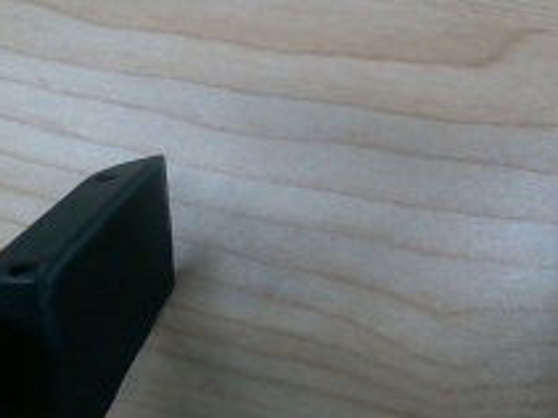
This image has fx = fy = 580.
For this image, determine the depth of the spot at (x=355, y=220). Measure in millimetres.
144 millimetres
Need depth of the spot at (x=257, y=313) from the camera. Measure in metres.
0.14 metres
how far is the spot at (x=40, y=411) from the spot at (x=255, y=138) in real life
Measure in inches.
4 inches
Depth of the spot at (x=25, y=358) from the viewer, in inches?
3 inches
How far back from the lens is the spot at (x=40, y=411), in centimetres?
8 centimetres
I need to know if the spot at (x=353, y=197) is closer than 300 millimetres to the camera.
yes
